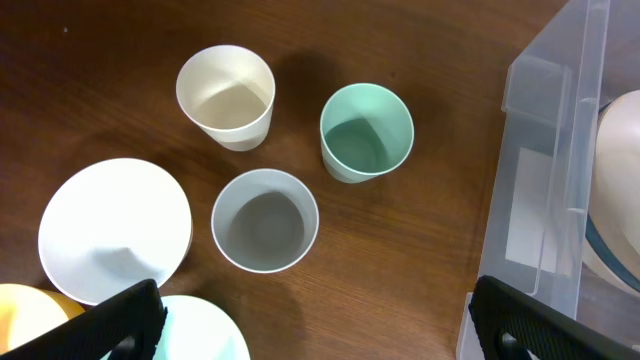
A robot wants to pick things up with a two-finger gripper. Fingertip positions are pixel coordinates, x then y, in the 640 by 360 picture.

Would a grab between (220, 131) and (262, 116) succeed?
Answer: No

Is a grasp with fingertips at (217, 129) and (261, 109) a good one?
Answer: No

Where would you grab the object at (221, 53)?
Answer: [[199, 140], [282, 108]]

